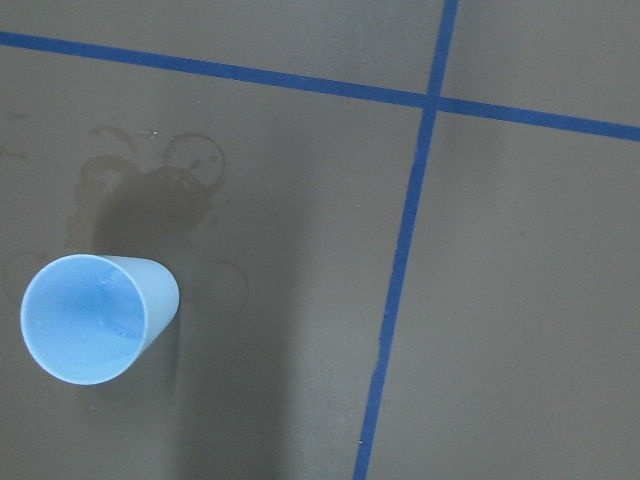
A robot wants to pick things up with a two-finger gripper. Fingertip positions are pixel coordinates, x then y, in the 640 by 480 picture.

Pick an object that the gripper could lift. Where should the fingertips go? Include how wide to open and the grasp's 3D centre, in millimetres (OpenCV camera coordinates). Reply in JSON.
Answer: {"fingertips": [[61, 247], [121, 377]], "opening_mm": 90, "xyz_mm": [-144, 47, 290]}

